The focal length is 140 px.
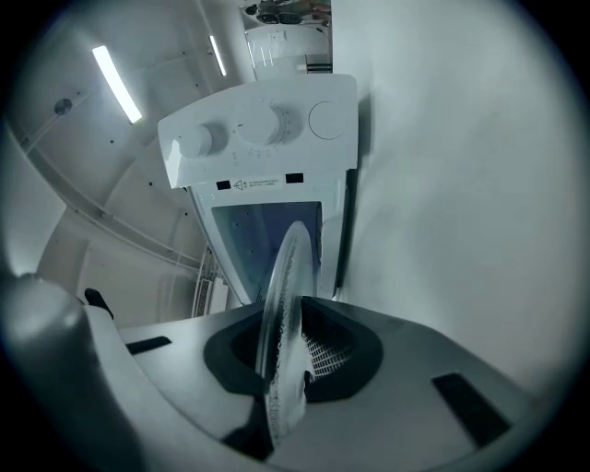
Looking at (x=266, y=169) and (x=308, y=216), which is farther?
(x=308, y=216)

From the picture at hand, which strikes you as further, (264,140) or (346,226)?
(346,226)

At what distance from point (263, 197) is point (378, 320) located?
0.180m

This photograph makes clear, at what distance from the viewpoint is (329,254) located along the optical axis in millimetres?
228

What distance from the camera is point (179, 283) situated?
2108 mm

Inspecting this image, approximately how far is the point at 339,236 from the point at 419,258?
0.445ft

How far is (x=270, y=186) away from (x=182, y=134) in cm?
11.8

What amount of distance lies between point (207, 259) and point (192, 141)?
317.3 centimetres

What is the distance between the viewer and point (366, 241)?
0.540ft

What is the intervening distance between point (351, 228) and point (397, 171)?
0.416 ft

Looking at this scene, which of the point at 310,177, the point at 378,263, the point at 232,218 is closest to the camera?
the point at 378,263

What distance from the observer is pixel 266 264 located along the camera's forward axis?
48.2 cm

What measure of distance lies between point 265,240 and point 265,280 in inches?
5.92

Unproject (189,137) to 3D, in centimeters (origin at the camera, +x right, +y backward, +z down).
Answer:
(-10.8, -10.3, -9.7)

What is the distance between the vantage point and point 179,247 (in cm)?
225.0

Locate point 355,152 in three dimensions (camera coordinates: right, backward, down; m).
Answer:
(0.056, -0.118, -0.078)

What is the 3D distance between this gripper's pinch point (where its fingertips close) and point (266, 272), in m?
0.368

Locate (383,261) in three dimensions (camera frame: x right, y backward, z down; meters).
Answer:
(0.085, -0.122, 0.027)

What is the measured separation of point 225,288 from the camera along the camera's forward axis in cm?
276.2

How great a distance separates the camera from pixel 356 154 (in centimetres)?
11.9

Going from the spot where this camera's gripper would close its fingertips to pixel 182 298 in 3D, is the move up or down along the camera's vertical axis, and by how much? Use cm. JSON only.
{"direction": "down", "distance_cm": 120.3}

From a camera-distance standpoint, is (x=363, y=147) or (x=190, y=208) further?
(x=190, y=208)

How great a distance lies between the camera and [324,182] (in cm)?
16.8

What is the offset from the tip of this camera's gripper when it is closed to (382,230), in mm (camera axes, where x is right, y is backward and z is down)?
(91, -19, -55)

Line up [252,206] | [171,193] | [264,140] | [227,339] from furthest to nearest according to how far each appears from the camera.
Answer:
[171,193] > [252,206] > [264,140] > [227,339]

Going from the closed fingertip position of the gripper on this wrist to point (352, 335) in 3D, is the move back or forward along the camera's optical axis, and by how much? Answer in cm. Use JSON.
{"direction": "back", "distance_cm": 4.8}

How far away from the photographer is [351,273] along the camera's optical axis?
21.8 centimetres
